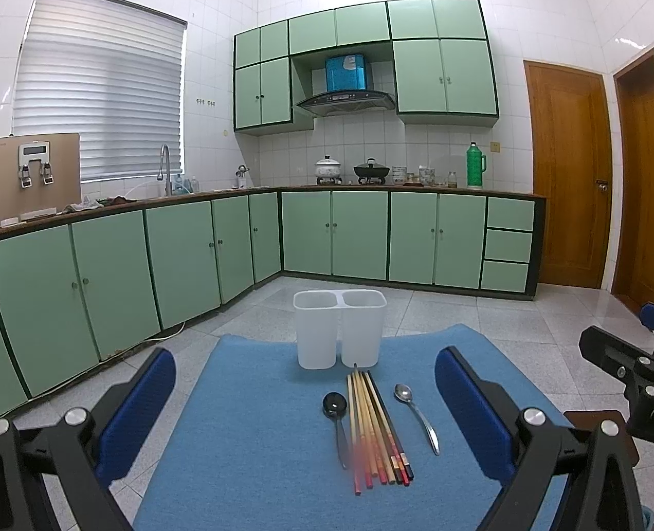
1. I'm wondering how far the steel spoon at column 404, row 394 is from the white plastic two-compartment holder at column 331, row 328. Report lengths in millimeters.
about 158 millimeters
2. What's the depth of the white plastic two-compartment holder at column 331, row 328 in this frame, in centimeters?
about 50.1 centimeters
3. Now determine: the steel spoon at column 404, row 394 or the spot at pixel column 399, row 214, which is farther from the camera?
the spot at pixel column 399, row 214
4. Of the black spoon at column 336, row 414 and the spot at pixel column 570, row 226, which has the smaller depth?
the black spoon at column 336, row 414
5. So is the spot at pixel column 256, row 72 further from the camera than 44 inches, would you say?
yes
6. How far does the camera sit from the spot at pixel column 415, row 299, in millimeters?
about 2202 millimeters
